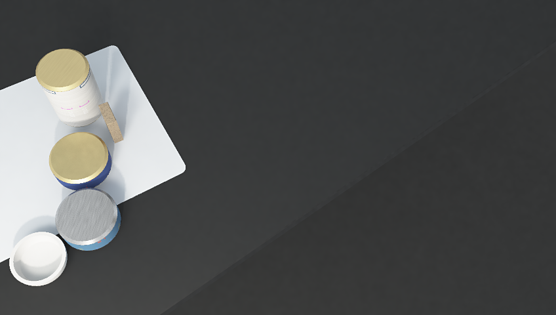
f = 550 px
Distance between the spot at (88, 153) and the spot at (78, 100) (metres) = 0.079
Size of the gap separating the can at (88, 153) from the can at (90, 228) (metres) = 0.009
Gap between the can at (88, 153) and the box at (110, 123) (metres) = 0.015
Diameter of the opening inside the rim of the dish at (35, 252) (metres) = 0.064
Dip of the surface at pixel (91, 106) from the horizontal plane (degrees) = 90
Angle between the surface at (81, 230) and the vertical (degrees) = 90
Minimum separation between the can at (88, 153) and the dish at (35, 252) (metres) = 0.074
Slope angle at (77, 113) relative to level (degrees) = 90
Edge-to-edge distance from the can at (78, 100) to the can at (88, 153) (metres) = 0.024
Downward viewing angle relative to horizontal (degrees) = 64
